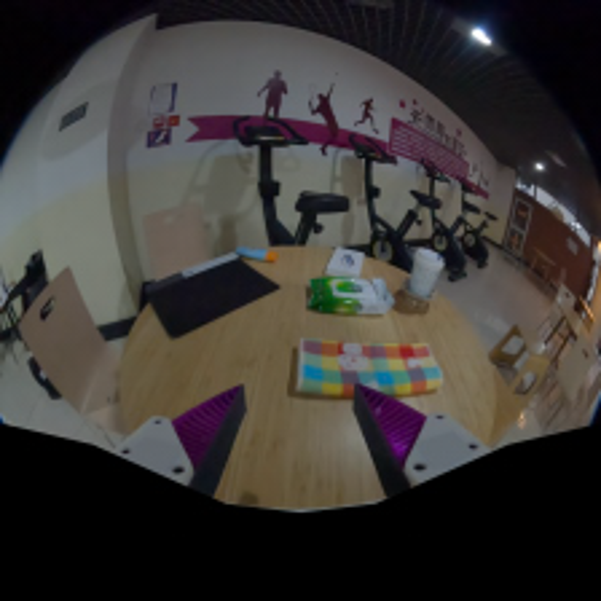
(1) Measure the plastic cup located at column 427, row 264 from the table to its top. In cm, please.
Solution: Approximately 15.7cm.
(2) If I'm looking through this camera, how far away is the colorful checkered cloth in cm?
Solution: Approximately 41.2cm.
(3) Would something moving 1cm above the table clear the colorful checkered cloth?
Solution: No.
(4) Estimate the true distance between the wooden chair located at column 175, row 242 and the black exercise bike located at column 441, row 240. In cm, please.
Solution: Approximately 317.4cm.
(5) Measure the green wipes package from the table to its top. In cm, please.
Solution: Approximately 4.7cm.
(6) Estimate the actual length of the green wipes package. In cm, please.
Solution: Approximately 20.2cm.
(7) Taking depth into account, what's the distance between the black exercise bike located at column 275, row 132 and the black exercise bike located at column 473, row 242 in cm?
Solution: Approximately 405.6cm.
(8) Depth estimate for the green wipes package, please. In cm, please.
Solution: Approximately 57.9cm.
